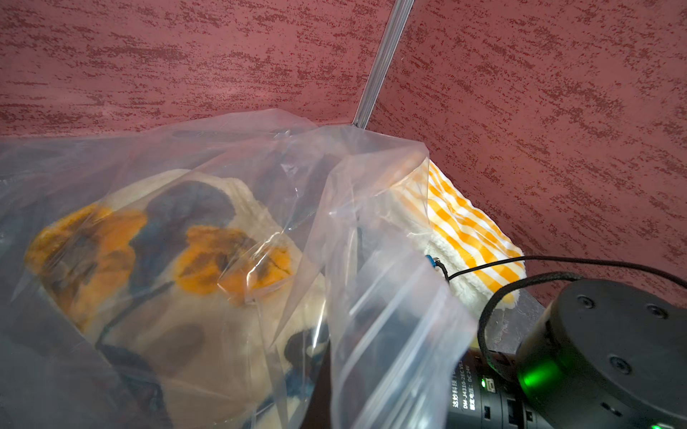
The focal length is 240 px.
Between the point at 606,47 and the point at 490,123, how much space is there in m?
0.190

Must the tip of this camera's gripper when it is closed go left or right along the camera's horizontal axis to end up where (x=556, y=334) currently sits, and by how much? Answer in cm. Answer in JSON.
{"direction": "right", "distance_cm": 10.0}

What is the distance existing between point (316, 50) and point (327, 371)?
62.7 cm

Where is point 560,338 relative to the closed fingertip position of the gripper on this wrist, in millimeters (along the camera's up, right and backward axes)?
(-3, 100, -14)

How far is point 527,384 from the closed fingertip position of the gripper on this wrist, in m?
0.110

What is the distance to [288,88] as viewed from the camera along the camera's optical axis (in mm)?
576

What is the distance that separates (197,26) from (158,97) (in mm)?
138

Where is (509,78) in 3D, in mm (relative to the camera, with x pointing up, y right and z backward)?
(258, 347, -494)

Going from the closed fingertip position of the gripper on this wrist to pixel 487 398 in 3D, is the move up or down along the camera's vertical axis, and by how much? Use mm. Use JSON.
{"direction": "down", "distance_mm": 45}

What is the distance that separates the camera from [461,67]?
556 mm

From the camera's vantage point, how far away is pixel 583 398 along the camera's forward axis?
10.4 centimetres

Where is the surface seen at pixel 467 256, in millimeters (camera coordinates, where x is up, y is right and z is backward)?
(-55, 168, -320)

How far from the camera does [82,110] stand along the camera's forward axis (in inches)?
15.40

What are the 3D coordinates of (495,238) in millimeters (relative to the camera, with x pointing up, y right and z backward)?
(-40, 254, -396)

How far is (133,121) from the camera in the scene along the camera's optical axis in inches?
17.31

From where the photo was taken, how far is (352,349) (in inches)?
3.45

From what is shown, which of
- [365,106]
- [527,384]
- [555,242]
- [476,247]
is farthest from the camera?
[365,106]

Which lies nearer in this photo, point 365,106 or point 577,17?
point 577,17

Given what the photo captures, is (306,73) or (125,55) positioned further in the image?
(306,73)

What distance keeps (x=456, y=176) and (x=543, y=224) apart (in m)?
0.207

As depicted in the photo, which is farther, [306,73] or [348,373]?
[306,73]

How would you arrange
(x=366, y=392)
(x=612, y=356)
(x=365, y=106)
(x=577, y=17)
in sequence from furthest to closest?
1. (x=365, y=106)
2. (x=577, y=17)
3. (x=612, y=356)
4. (x=366, y=392)

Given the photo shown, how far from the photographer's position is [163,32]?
38.5 centimetres

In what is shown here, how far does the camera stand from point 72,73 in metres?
0.357

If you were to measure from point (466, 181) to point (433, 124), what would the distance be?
0.164 m

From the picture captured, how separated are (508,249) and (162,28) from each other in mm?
644

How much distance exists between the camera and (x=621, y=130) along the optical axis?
397mm
